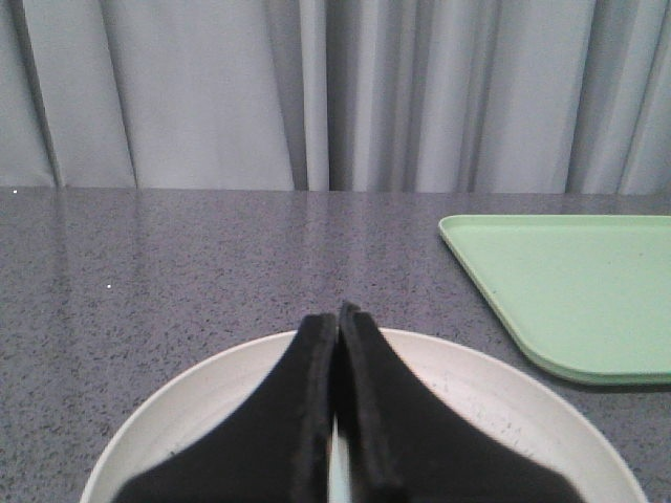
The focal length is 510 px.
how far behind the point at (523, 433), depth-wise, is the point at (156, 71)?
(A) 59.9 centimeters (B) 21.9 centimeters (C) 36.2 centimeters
(C) 36.2 centimeters
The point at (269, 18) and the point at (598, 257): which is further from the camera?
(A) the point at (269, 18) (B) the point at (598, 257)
(A) the point at (269, 18)
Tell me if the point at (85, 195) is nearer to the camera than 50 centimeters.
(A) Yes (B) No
(B) No
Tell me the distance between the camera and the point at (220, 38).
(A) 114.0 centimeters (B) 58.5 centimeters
(B) 58.5 centimeters
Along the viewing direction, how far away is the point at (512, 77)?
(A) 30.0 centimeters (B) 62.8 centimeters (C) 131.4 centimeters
(B) 62.8 centimeters
